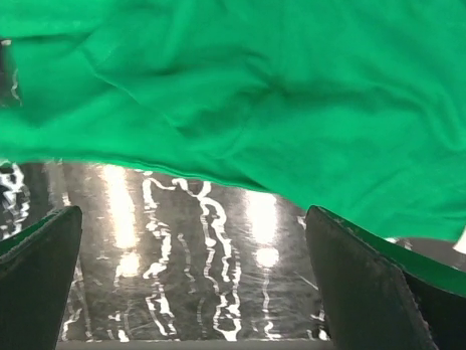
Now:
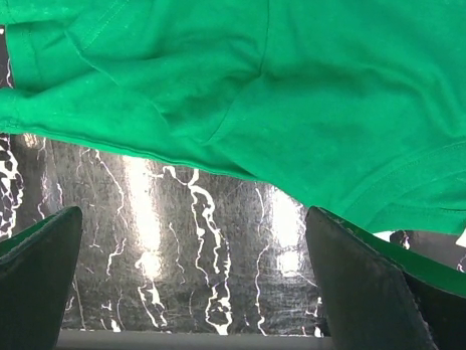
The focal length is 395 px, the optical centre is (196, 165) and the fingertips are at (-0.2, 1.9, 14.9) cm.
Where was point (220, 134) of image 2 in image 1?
[235, 149]
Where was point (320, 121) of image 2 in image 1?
[330, 135]
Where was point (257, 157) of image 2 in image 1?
[269, 170]
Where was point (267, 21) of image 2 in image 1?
[281, 39]
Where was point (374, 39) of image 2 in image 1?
[383, 59]
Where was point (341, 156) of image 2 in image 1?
[350, 169]
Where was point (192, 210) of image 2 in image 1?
[201, 221]
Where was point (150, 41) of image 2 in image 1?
[166, 58]
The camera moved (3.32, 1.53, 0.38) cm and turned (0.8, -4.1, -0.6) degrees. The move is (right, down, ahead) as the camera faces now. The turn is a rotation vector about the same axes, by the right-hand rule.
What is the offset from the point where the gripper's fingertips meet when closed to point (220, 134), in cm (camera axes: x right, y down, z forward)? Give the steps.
Match in image 1: (235, 149)
Lens distortion: small
Without the rotation = (235, 149) rotated by (-0.8, 4.1, 0.6) degrees = (264, 155)
Parallax in x = 264 - 220 = 44 px
Pixels from centre = 264 - 196 = 68 px
Depth = (focal length * move right - pixels from centre * move ahead) / parallax = (395 * 3.32 - 68 * 0.38) / 44 = (1311.4 - 25.84) / 44 = 1285.56 / 44 = 29.2 cm
Right of the camera = (x - centre x) * depth / focal length = (220 - 196) * 29.2 / 395 = 1.8 cm
Down from the camera = (y - centre y) * depth / focal length = (134 - 165) * 29.2 / 395 = -2.3 cm
From the fingertips = (right, down, depth) - fingertips = (1.8, -2.3, 29.2) - (-0.2, 1.9, 14.9) = (2.0, -4.2, 14.3) cm
Would the fingertips close on that exact spot? no
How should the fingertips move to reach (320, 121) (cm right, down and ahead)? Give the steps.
Match in image 1: (330, 135)
Lens distortion: small
Without the rotation = (330, 135) rotated by (-0.8, 4.1, 0.6) degrees = (363, 141)
Parallax in x = 363 - 320 = 43 px
Pixels from centre = 363 - 196 = 167 px
Depth = (focal length * move right - pixels from centre * move ahead) / parallax = (395 * 3.32 - 167 * 0.38) / 43 = (1311.4 - 63.46) / 43 = 1247.94 / 43 = 29.0 cm
Right of the camera = (x - centre x) * depth / focal length = (320 - 196) * 29.0 / 395 = 9.1 cm
Down from the camera = (y - centre y) * depth / focal length = (121 - 165) * 29.0 / 395 = -3.2 cm
From the fingertips = (right, down, depth) - fingertips = (9.1, -3.2, 29.0) - (-0.2, 1.9, 14.9) = (9.3, -5.1, 14.1) cm
Would the fingertips close on that exact spot? no
